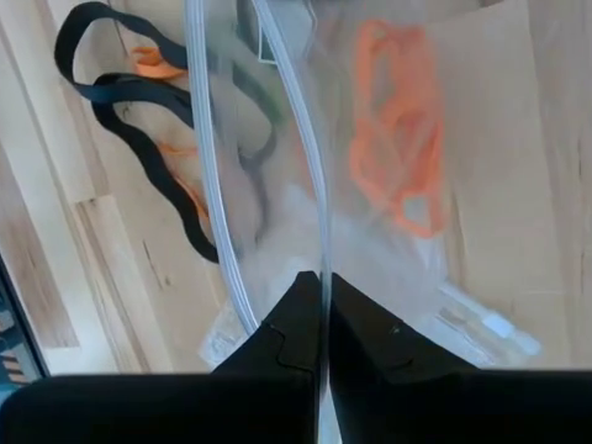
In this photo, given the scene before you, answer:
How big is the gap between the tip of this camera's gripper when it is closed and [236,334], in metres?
0.192

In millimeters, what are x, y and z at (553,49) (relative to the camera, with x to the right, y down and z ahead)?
(119, -80, 188)

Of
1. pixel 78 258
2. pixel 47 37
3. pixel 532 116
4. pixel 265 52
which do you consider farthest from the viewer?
pixel 78 258

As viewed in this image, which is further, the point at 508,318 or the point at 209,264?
the point at 209,264

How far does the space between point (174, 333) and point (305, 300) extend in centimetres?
24.5

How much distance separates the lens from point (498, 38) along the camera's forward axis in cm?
19.3

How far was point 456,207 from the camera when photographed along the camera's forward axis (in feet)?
0.718

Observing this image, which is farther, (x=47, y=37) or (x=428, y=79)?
(x=47, y=37)

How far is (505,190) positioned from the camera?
21.0cm

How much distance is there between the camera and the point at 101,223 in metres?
0.293

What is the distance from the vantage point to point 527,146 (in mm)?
201

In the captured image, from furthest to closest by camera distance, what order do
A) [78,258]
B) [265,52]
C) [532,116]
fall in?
1. [78,258]
2. [265,52]
3. [532,116]

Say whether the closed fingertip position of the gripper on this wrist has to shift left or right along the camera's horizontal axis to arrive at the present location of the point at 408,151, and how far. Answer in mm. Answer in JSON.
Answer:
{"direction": "right", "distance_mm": 53}

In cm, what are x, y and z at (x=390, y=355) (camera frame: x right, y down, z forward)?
(1.5, 2.1, 6.4)

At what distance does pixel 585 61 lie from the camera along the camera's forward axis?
7.30 inches

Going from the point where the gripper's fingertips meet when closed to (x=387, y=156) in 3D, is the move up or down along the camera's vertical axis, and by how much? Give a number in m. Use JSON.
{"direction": "up", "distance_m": 0.055}

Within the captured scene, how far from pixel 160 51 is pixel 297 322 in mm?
215

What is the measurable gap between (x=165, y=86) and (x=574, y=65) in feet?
0.699

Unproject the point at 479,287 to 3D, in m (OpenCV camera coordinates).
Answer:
(0.103, 0.037, 0.227)

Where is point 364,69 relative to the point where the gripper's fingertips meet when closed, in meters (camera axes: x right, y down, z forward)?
(0.029, -0.099, 0.104)

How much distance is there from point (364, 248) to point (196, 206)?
0.364 feet

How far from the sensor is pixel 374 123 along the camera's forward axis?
0.219m

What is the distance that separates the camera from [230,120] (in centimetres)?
23.9

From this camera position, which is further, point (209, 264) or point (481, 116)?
point (209, 264)

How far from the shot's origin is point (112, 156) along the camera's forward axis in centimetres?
27.4

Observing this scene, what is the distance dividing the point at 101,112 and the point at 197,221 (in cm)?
9.3

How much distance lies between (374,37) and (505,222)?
0.119 m
